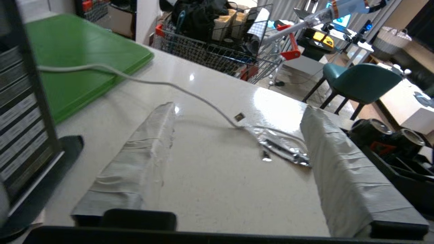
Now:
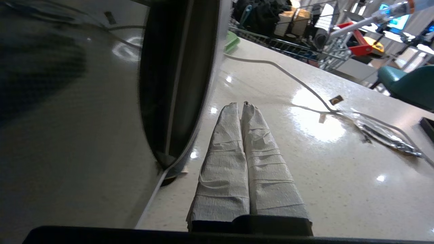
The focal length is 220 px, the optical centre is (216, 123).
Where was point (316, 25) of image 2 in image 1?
[248, 31]
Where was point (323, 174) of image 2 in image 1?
[205, 200]
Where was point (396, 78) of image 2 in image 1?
[337, 75]
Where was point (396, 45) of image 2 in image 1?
[340, 42]
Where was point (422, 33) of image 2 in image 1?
[360, 31]
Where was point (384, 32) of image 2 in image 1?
[328, 30]
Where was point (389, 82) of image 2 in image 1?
[331, 78]
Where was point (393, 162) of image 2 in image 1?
[286, 175]
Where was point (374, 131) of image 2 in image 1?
[276, 145]
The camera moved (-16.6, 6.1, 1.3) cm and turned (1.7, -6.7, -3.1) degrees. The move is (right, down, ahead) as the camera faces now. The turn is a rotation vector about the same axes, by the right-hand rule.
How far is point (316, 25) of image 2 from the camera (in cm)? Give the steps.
Same point in image 1: (248, 31)
Lens distortion: small
Corrected for the turn = (248, 31) rotated by (-1.7, 6.7, 3.1) degrees = (279, 39)
Parallax in x = 279 − 316 = -37 px
Pixels from centre = 279 − 216 = 63 px
Depth = (focal length × move right − pixels from centre × move ahead) / parallax = (220 × (-16.6) − 63 × 1.3) / (-37) = (-3652 − 81.9) / (-37) = -3733.9 / (-37) = 100.9 cm
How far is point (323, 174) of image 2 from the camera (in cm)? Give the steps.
Same point in image 1: (205, 200)
Lens distortion: small
Corrected for the turn = (205, 200) rotated by (-1.7, 6.7, 3.1) degrees = (226, 207)
Parallax in x = 226 − 323 = -97 px
Pixels from centre = 226 − 216 = 10 px
Depth = (focal length × move right − pixels from centre × move ahead) / parallax = (220 × (-16.6) − 10 × 1.3) / (-97) = (-3652 − 13) / (-97) = -3665 / (-97) = 37.8 cm
